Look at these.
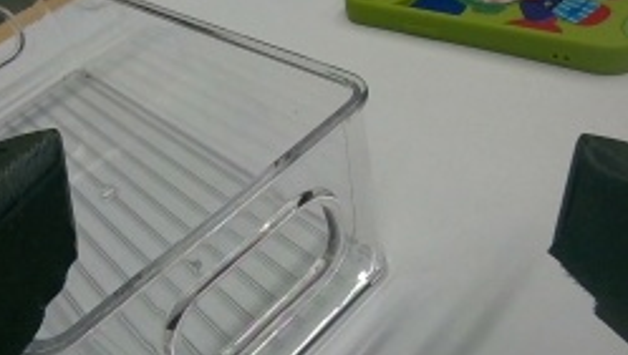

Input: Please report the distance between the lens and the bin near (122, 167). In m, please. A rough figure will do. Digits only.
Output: 0.26
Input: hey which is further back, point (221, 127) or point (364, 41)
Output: point (364, 41)
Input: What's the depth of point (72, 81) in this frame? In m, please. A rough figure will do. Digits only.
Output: 0.33
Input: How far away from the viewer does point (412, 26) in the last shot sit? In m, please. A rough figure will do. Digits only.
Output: 0.28
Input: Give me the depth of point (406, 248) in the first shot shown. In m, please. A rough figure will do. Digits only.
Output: 0.19
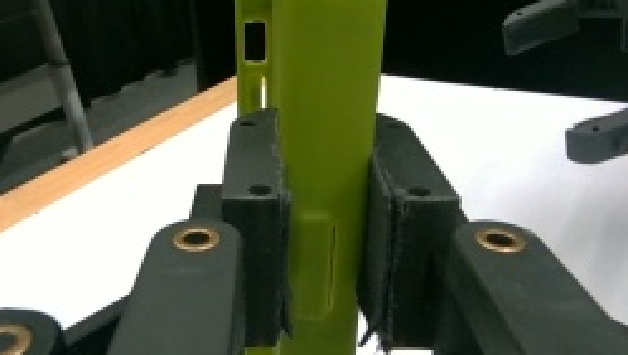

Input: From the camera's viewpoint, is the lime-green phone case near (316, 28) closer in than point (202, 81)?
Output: Yes.
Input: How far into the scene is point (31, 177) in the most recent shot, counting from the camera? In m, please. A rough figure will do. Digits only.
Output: 1.88
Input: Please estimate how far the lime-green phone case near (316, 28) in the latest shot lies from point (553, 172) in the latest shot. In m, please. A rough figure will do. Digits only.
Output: 0.42
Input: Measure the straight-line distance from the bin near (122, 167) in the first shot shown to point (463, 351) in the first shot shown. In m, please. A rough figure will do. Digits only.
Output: 0.17
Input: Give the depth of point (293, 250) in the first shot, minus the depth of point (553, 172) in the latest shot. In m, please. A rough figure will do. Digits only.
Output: -0.25
